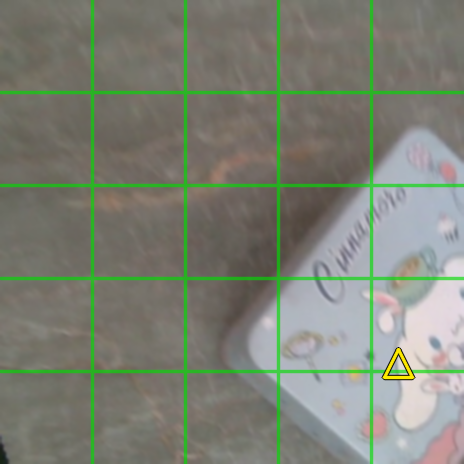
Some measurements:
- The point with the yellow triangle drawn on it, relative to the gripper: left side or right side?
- right
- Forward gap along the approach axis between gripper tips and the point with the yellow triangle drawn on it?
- 0.133 metres
